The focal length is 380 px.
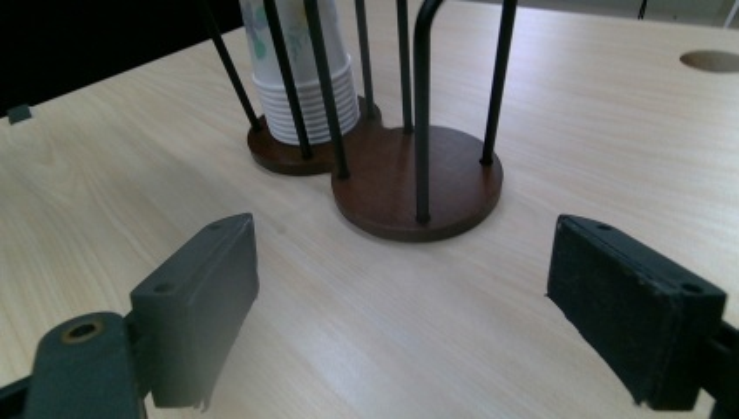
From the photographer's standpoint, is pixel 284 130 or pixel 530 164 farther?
pixel 284 130

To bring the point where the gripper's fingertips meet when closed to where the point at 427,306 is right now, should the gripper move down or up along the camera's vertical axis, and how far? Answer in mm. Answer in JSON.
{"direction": "down", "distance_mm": 40}

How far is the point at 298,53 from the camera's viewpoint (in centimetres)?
23.5

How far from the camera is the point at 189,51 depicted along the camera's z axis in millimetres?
514

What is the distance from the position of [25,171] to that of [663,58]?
0.569 m

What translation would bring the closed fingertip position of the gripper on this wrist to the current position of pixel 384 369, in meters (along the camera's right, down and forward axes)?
(-0.002, 0.061, 0.048)

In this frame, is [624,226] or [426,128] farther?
[624,226]

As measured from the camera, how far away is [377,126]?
0.284 meters

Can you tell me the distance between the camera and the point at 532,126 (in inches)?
11.12

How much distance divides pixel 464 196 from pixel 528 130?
0.335 ft

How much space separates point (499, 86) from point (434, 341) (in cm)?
13.4

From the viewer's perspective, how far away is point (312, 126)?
0.877 feet

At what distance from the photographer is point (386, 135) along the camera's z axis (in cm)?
27.5

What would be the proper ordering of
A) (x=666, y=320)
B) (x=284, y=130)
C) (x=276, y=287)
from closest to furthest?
(x=666, y=320)
(x=276, y=287)
(x=284, y=130)

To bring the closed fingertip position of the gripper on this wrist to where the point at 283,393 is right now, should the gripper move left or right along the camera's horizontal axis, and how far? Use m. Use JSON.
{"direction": "left", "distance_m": 0.045}

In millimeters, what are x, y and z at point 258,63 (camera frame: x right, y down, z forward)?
(-72, -95, 246)

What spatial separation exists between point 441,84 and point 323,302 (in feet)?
0.802

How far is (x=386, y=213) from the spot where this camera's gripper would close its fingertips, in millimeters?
103

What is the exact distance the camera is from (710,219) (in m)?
0.199

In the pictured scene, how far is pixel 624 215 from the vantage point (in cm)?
20.7

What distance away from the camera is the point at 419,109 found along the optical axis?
0.158 metres

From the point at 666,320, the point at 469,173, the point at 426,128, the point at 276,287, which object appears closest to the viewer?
the point at 666,320

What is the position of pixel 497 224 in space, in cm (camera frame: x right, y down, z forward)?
(7.3, 0.9, 21.4)

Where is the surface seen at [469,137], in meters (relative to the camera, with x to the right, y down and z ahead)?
(0.069, -0.049, 0.260)

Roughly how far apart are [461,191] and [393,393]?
0.386ft

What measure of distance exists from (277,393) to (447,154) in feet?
0.557

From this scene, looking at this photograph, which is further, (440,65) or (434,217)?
(440,65)
